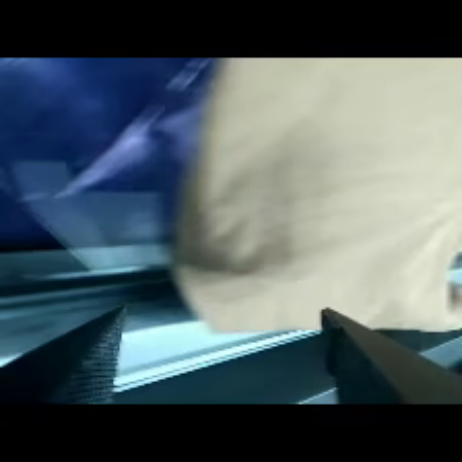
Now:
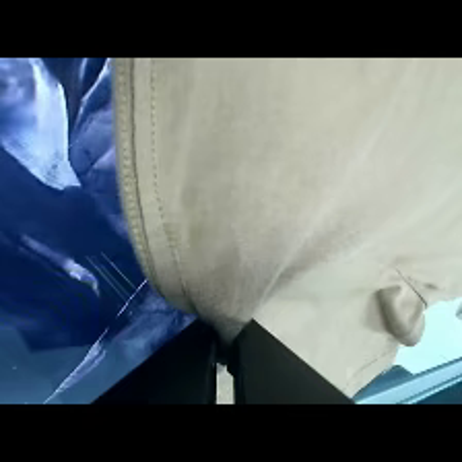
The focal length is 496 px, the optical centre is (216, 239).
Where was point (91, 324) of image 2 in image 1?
[119, 104]
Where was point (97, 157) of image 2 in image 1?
out of view
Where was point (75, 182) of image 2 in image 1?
out of view
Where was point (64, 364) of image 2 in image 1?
[79, 157]
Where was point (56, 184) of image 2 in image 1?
out of view
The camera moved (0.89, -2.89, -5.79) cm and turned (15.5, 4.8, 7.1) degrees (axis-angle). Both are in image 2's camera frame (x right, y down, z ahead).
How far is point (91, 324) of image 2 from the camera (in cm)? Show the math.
Same point in image 1: (119, 104)
Lens distortion: small
With the camera's turn undone = (119, 104) rotated by (-15.5, -4.8, -7.1) degrees = (71, 255)
Parallax in y = 255 − 324 = -69 px
Pixels from centre = 255 − 239 = 16 px
Depth = (focal length × move down − pixels from centre × move ahead) / parallax = (496 × (-2.89) − 16 × (-5.79)) / (-69) = (-1433.44 − (-92.64)) / (-69) = -1340.8 / (-69) = 19.4 cm
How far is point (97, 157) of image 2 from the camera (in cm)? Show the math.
Same point in image 1: out of view, so can't triangulate
Estimated depth ≈ 16.1 cm
